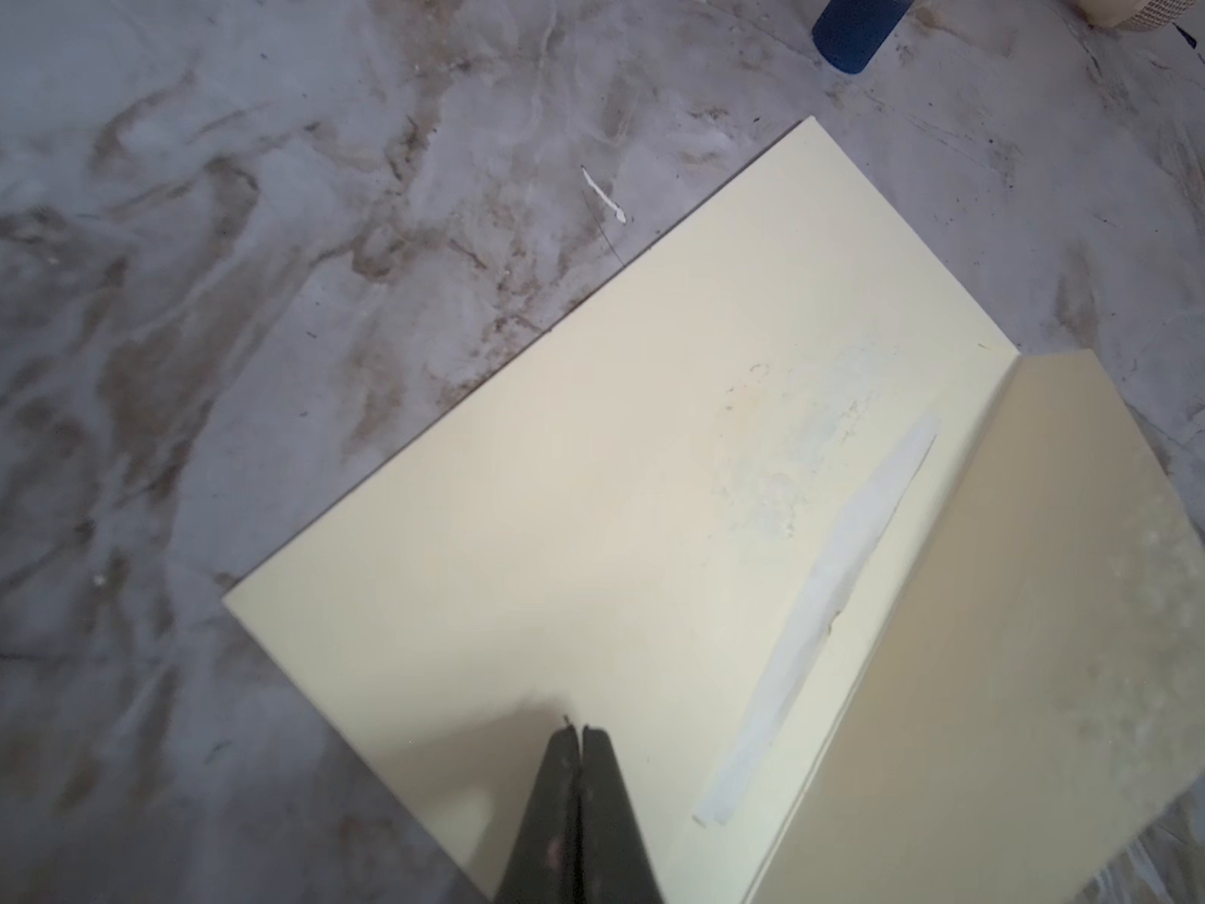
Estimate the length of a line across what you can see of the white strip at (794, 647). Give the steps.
Real span ≈ 12.2 cm
Endpoints: (701, 823), (915, 422)
Span in the image = sqrt((915 - 701)^2 + (823 - 422)^2) = 455 px
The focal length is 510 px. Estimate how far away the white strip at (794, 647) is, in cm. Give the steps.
Distance = focal length * real span / span in the image = 510 * 12.2 / 455 = 13.7 cm
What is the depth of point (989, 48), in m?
0.243
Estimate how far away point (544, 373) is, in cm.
12.0
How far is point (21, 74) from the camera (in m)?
0.104
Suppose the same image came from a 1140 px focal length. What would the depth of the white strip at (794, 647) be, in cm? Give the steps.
Distance = focal length * real span / span in the image = 1140 * 12.2 / 455 = 30.6 cm
